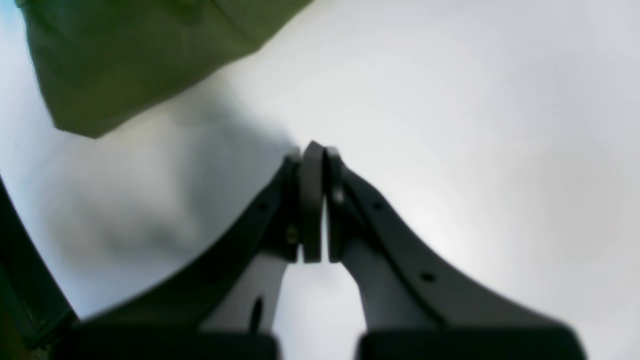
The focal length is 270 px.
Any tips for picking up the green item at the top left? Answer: It looks like soft cloth, so pinch a raised fold or edge and lift it slowly.
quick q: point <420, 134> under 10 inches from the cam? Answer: yep
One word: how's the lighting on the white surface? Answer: Bright
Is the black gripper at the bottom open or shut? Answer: The gripper looks shut, with its fingertips together.
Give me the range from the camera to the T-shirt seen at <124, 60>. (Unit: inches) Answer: 6.7 inches
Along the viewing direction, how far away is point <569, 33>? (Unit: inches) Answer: 6.6 inches
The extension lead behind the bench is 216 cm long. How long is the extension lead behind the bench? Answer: The extension lead is 216 cm long.
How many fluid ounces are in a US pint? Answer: There are 16 US fluid ounces in a US pint.
